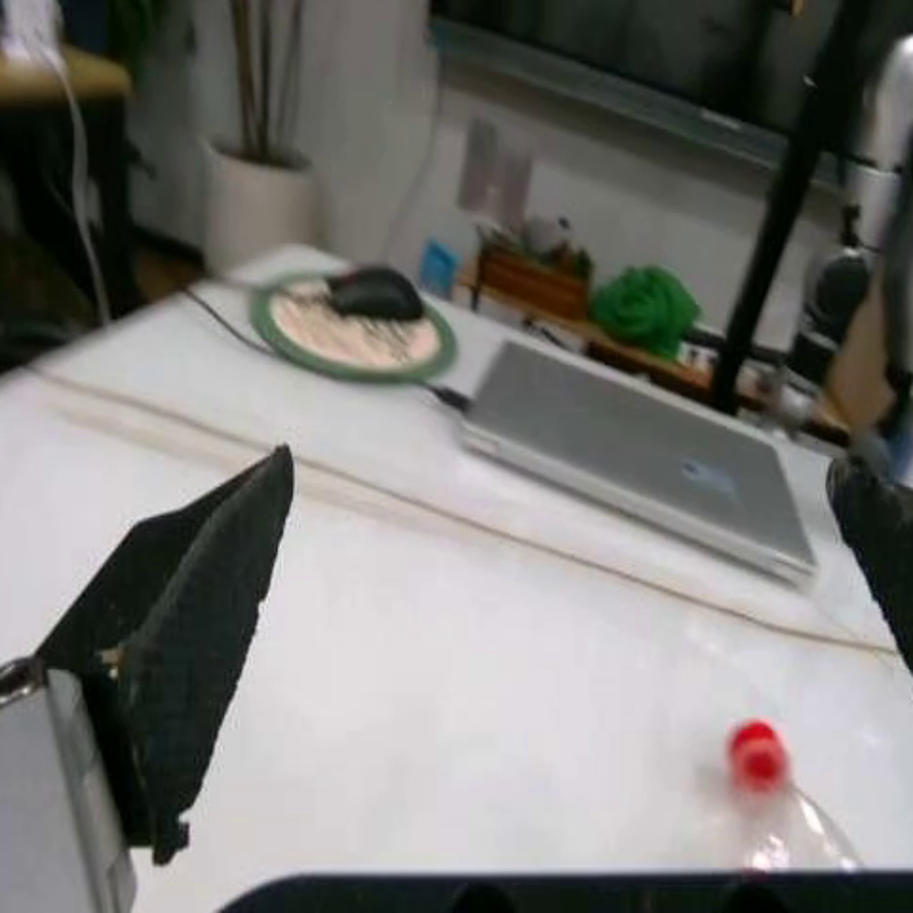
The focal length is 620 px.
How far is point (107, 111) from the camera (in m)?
1.359
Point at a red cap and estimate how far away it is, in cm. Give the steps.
Pixel: (754, 754)
Edges: (730, 762), (786, 752)
Size in the image = sqrt((786 - 730)^2 + (762 - 752)^2) = 57 px
Real size ≈ 2.9 cm
Depth = focal length * real size / size in the image = 620 * 2.9 / 57 = 31.5 cm
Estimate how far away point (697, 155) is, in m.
2.093
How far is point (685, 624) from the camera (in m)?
0.434
